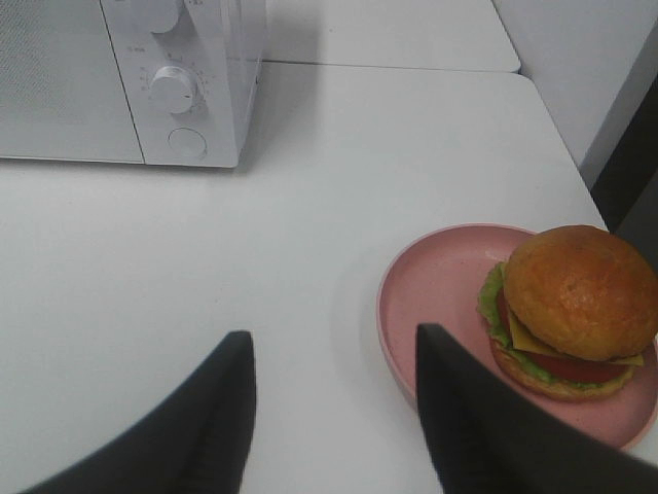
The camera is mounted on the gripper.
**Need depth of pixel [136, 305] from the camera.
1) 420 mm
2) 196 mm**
1) 420 mm

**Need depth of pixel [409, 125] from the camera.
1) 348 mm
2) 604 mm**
2) 604 mm

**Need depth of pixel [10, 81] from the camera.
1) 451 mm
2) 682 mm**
1) 451 mm

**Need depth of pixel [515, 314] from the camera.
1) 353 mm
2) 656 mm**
1) 353 mm

